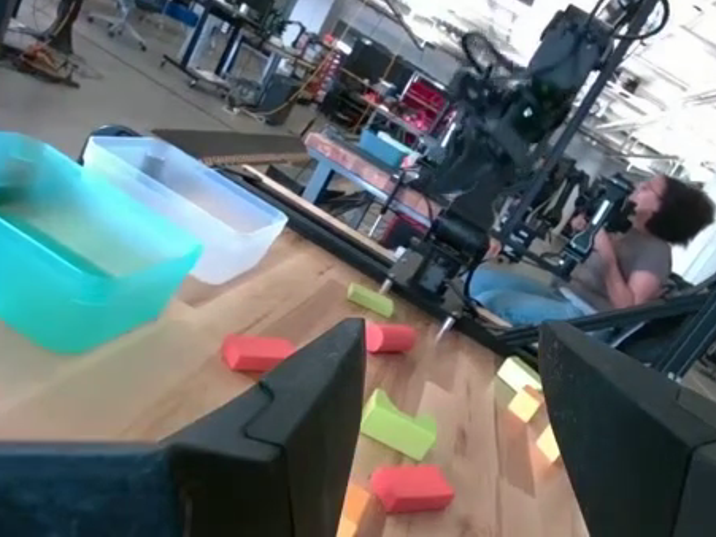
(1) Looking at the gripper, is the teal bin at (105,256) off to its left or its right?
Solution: Left.
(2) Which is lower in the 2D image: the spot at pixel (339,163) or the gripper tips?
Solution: The gripper tips.
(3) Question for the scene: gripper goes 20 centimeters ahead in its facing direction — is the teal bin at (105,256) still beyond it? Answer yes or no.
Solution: Yes.
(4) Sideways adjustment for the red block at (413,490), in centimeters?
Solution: Left 1.2 centimeters.
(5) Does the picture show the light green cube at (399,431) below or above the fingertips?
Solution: Below.
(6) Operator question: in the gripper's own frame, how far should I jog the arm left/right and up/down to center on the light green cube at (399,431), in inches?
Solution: Left 0.9 inches, down 8.9 inches.
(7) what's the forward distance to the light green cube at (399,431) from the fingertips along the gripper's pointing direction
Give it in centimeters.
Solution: 25.4 centimeters.
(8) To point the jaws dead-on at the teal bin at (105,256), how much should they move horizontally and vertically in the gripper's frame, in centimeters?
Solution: Left 27.5 centimeters, down 9.4 centimeters.
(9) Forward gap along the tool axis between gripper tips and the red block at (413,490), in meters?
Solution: 0.197 meters.
